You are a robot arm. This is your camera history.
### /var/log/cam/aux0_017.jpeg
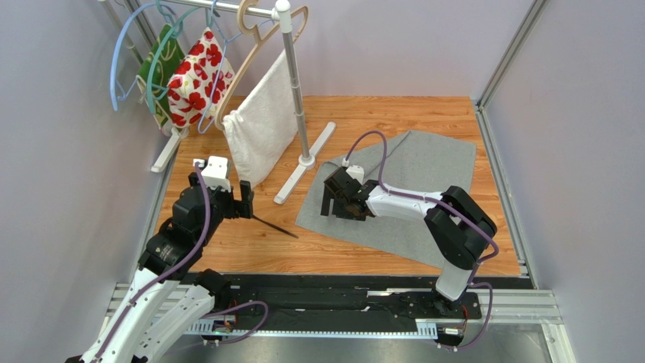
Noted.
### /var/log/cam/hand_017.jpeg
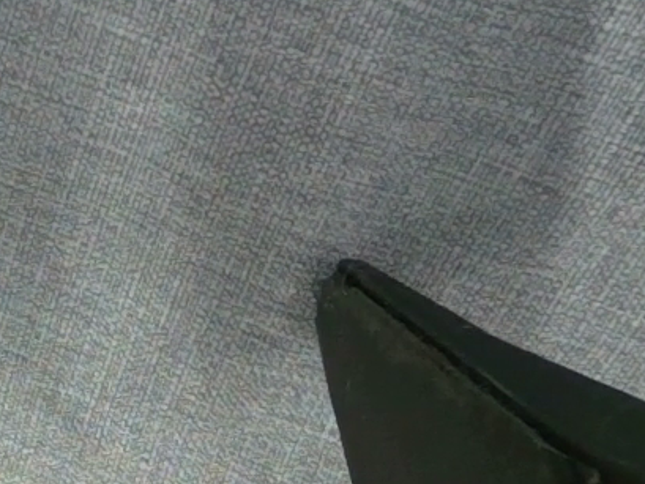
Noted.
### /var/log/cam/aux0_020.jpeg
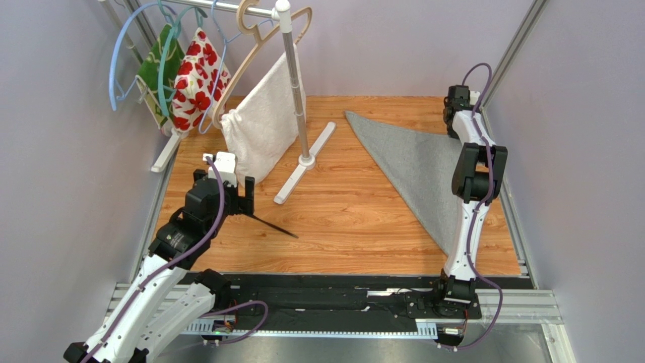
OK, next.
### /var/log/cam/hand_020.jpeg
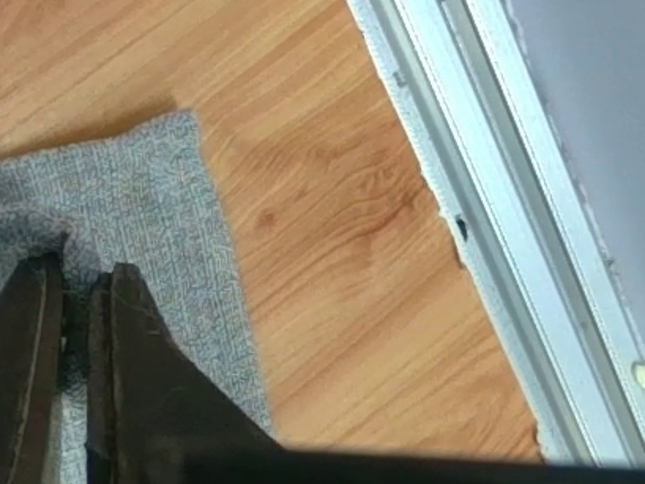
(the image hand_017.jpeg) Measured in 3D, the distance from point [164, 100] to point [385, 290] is 4.1 centimeters.
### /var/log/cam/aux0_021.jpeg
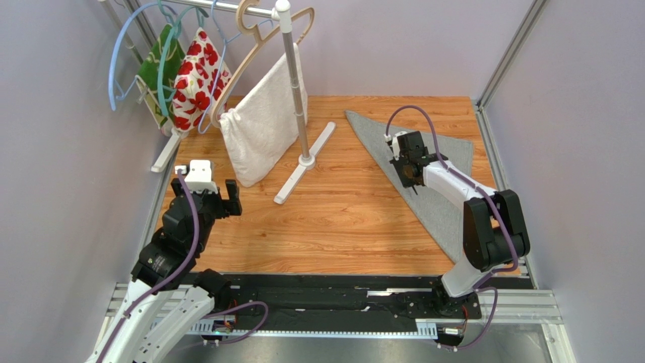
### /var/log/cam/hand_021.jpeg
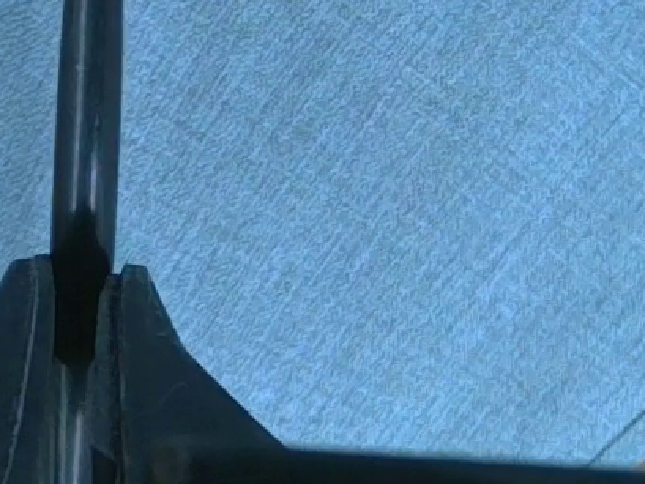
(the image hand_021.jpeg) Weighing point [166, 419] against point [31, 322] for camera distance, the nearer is point [166, 419].
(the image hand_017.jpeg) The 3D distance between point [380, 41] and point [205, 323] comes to 5.2 centimeters.
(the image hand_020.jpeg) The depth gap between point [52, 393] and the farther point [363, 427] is 13.2 centimeters.
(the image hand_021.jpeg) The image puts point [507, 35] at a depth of 23.2 centimeters.
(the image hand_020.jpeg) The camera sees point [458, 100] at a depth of 23.3 centimeters.
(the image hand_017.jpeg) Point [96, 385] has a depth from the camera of 16.7 centimeters.
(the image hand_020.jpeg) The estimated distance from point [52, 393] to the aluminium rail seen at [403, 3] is 15.0 centimeters.
